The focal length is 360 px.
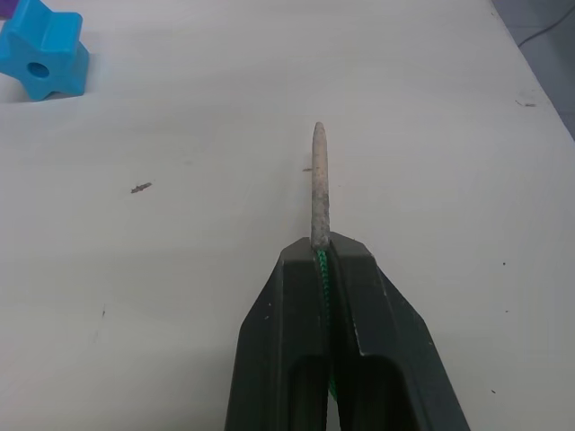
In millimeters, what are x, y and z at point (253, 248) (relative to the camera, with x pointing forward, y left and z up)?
(113, 11, -11)

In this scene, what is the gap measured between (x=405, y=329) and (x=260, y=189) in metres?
0.075

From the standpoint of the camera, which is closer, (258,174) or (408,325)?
(408,325)

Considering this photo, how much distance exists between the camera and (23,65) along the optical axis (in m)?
0.139

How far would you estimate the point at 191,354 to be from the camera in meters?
0.097

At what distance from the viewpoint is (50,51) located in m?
0.137

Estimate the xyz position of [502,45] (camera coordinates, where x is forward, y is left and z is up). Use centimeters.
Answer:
(16.7, -10.2, 8.0)

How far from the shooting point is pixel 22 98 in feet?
0.510

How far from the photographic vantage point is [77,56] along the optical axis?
0.503ft

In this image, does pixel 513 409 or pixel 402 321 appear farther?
pixel 513 409

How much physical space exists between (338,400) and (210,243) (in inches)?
2.51

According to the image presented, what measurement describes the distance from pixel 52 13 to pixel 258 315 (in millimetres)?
165

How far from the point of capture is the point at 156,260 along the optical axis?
112 mm

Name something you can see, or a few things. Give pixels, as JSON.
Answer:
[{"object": "lace", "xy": [318, 189]}]

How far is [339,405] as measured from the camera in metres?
0.068

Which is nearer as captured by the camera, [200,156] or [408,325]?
[408,325]

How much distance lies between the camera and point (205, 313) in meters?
0.102
